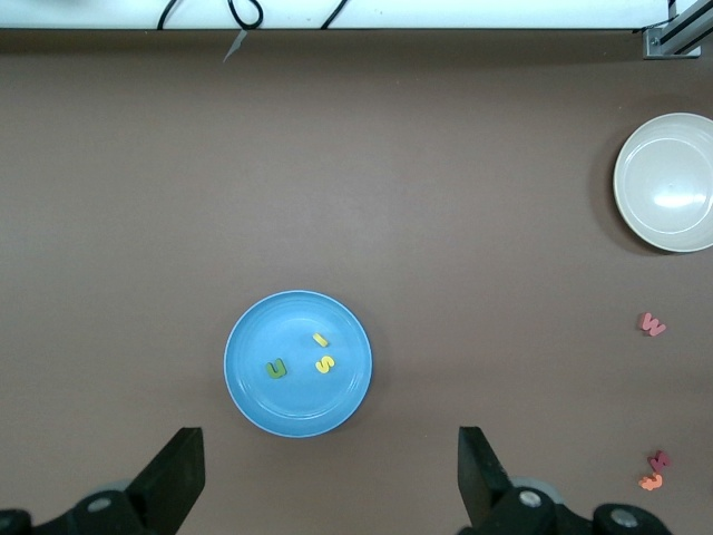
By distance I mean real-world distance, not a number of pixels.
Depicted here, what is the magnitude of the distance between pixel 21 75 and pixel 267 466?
64.1cm

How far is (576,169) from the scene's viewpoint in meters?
0.62

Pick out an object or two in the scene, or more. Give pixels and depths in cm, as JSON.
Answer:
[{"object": "blue plate", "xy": [290, 407], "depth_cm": 59.6}]

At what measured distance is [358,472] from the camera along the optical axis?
0.60 m

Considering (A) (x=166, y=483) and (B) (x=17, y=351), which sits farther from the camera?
(B) (x=17, y=351)

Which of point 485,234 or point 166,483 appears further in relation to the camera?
point 485,234

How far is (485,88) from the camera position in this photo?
0.62m

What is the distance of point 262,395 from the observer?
1.949 feet

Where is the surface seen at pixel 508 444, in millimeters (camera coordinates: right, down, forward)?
(212, 244, 611)

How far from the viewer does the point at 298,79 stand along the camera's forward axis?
61.1 centimetres

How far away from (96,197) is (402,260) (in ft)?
1.43

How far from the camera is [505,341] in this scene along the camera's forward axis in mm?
614

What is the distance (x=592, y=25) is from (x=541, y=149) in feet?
0.67

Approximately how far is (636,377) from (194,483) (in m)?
0.67

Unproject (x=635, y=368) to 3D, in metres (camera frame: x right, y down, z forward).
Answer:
(0.400, 0.139, 0.621)

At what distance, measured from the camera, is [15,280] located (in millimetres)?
588

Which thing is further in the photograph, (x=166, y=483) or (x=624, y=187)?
(x=624, y=187)

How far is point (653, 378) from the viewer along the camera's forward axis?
62.2 centimetres
